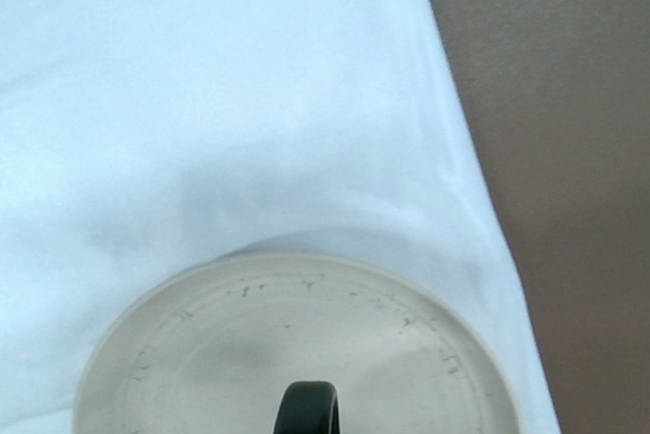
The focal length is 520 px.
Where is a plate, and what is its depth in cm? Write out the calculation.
Position in the image: (188, 378)
Opposite edges: (76, 395), (507, 391)
Apparent span = √((507 - 76)² + (395 - 391)²) = 431 px
True span ≈ 21.7 cm
Distance = focal length · true span / apparent span = 520 · 21.7 / 431 = 26.2 cm
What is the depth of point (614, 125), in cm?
23.5
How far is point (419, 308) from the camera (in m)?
0.252
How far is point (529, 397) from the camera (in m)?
0.273
